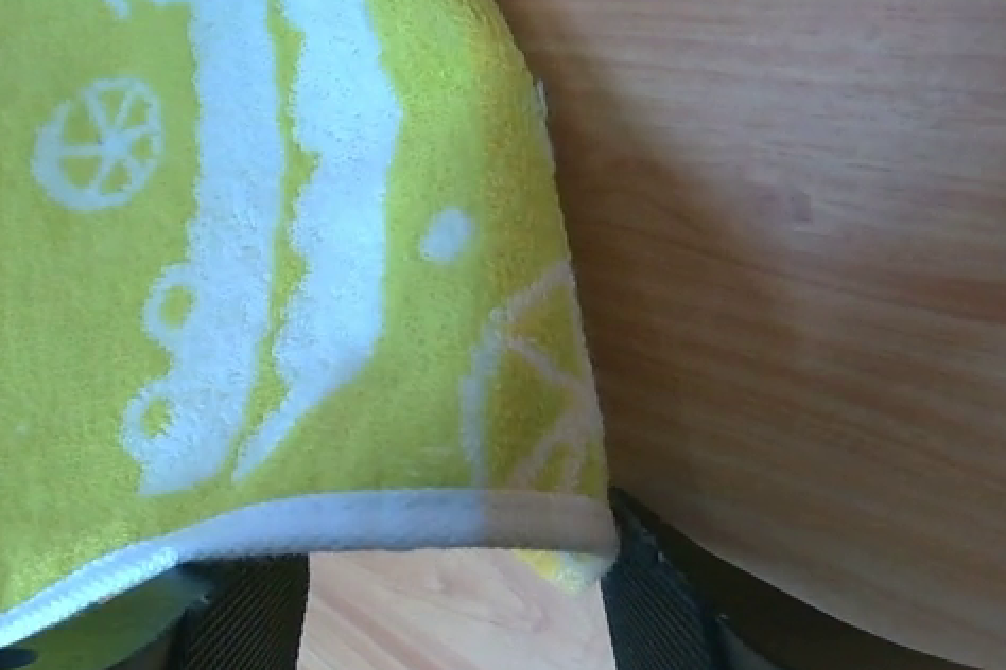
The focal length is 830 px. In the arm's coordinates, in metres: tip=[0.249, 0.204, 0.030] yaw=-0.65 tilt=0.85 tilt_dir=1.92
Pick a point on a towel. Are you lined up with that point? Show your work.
Towel: pixel (185, 259)
Going straight down, the gripper lands at: (530, 475)
Offset right in the image ~ -0.050 m
Offset up in the image ~ 0.042 m
Image right, in the arm's axes = (cos(yaw), sin(yaw)) = (cos(-0.65), sin(-0.65)) = (0.796, -0.605)
Image up, in the arm's axes = (-sin(yaw), cos(yaw)) = (0.605, 0.796)
Move = offset right * image right + offset up * image up = -0.050 * (0.796, -0.605) + 0.042 * (0.605, 0.796) = (-0.014, 0.064) m
New position = tip + move = (0.249, 0.204) + (-0.014, 0.064) = (0.235, 0.268) m
Distance to move = sqrt((-0.014)**2 + 0.064**2) = 0.066 m
Lined up (within 0.02 m)? 0.066 >= 0.02, so no
